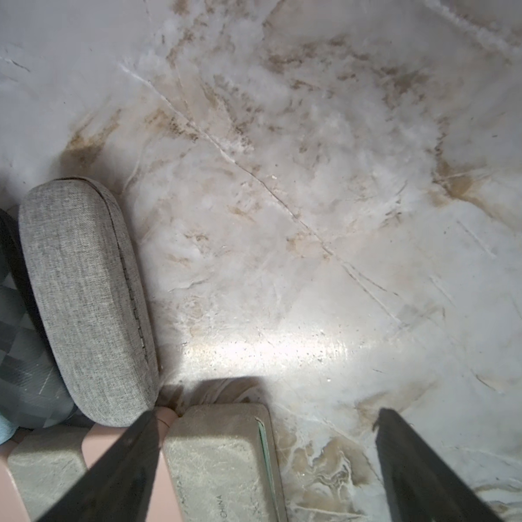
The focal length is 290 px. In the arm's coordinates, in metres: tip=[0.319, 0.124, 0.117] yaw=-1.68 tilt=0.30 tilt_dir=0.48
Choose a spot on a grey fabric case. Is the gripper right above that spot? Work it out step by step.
Grey fabric case: at (80, 256)
Spot straight below the gripper: (298, 305)
Gap right in the image ≈ -0.124 m
Gap up in the image ≈ 0.035 m
Image right, in the arm's axes = (cos(yaw), sin(yaw)) = (cos(-1.68), sin(-1.68)) = (-0.109, -0.994)
Image up, in the arm's axes = (-sin(yaw), cos(yaw)) = (0.994, -0.109)
Move = gap right × image right + gap up × image up = -0.124 × (-0.109, -0.994) + 0.035 × (0.994, -0.109) = (0.048, 0.119) m
New position = tip + move = (0.319, 0.124) + (0.048, 0.119) = (0.367, 0.243) m
Length of the move = √(0.048² + 0.119²) = 0.128 m
Lined up (within 0.02 m)? 0.128 ≥ 0.02, so no
